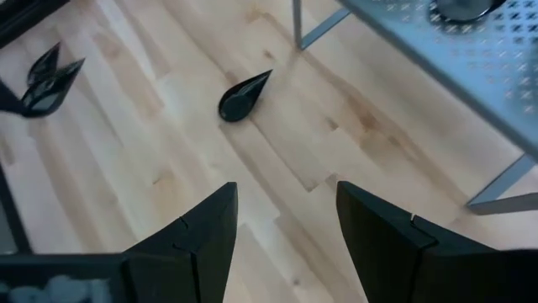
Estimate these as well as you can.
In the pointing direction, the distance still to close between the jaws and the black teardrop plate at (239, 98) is 29.4 cm.
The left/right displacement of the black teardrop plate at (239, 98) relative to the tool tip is 5.0 cm left.
